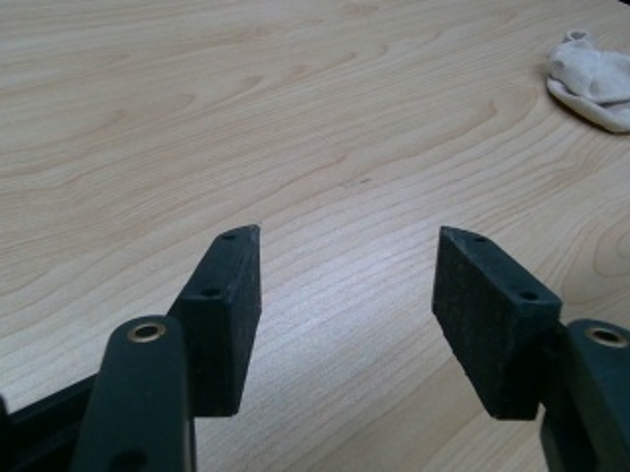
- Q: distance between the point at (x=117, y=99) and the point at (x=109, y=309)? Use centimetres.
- ~14.8 cm
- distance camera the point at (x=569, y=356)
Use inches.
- ~2.6 in
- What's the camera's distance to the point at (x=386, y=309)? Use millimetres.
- ~184 mm
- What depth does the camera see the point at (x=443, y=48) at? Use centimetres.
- ~35.4 cm
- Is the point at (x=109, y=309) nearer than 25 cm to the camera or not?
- Yes
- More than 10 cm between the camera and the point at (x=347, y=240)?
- Yes
